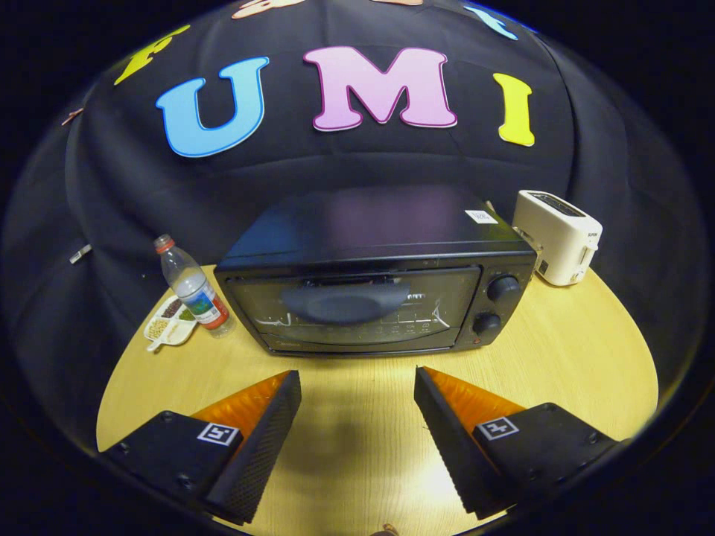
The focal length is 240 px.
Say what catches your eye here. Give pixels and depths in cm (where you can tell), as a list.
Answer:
- round light-wood table (567, 357)
- clear plastic water bottle (196, 289)
- white divided food tray (169, 324): 37.2 cm

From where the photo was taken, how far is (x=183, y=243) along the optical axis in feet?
2.298

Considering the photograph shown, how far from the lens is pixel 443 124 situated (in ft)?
1.645

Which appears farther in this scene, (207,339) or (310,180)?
(310,180)

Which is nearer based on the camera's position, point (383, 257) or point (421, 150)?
point (383, 257)

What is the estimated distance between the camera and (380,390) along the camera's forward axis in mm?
256

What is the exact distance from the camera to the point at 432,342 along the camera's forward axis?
10.09 inches

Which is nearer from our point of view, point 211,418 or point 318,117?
point 211,418

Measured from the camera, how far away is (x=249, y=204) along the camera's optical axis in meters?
0.640

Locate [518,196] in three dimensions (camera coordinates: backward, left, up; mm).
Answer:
(-465, -396, 202)

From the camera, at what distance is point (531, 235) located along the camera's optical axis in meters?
0.441

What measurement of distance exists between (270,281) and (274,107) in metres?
0.579

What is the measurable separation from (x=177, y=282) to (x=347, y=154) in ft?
1.712

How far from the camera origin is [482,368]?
25.7cm

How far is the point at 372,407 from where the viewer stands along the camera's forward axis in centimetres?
23.7

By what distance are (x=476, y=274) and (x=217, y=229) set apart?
2.523ft

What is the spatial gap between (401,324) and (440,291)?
0.060m

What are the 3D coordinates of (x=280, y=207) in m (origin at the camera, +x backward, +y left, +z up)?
(-0.322, 0.110, 0.100)
